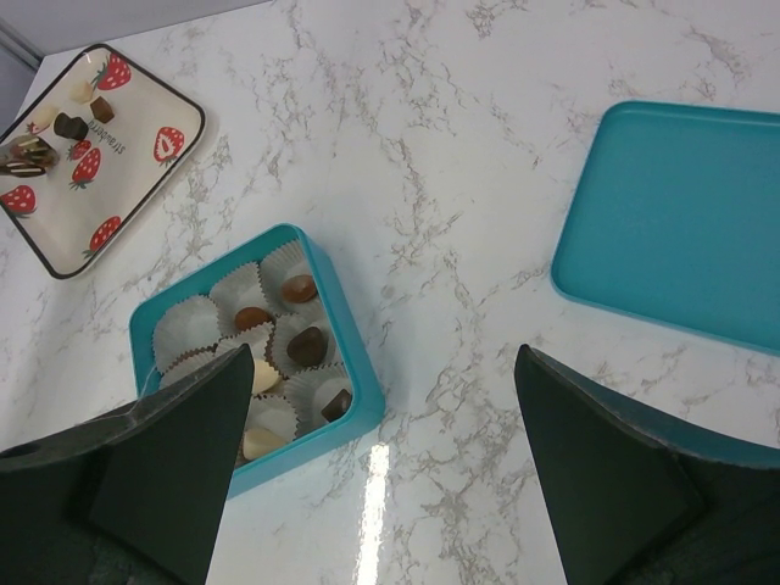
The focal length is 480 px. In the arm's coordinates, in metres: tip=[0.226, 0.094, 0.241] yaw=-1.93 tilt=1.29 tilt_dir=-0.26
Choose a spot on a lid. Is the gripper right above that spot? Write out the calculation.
Lid: pixel (683, 232)
Going straight down, the gripper lands at: (488, 438)
Offset right in the image ≈ 0.159 m
Offset up in the image ≈ 0.142 m
Image right, in the arm's axes = (cos(yaw), sin(yaw)) = (cos(-1.93), sin(-1.93)) = (-0.352, -0.936)
Image up, in the arm's axes = (-sin(yaw), cos(yaw)) = (0.936, -0.352)
Move = offset right * image right + offset up * image up = 0.159 * (-0.352, -0.936) + 0.142 * (0.936, -0.352) = (0.077, -0.199) m
Target = tip + move = (0.226, 0.094) + (0.077, -0.199) = (0.303, -0.105) m
Distance to move = sqrt(0.077^2 + (-0.199)^2) = 0.213 m
Lined up (within 0.02 m)? 0.213 >= 0.02, so no
